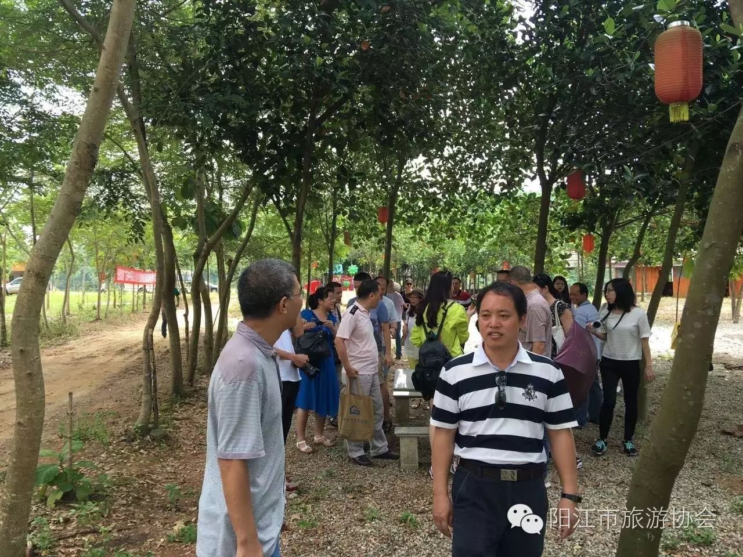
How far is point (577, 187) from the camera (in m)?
5.23
